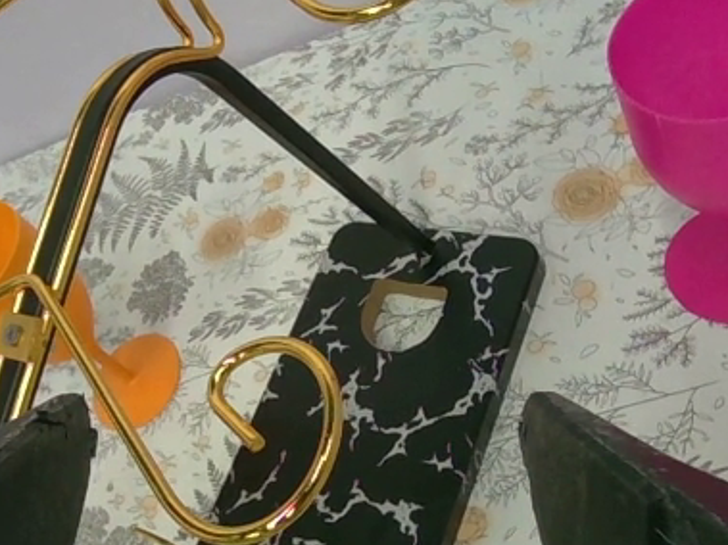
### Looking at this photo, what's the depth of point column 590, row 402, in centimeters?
44.1 centimeters

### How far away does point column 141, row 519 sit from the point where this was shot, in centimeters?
51.5 centimeters

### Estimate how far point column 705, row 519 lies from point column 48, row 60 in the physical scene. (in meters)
0.717 meters

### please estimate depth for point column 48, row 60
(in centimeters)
70.2 centimeters

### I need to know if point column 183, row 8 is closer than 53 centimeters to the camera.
no

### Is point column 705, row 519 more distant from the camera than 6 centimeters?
yes

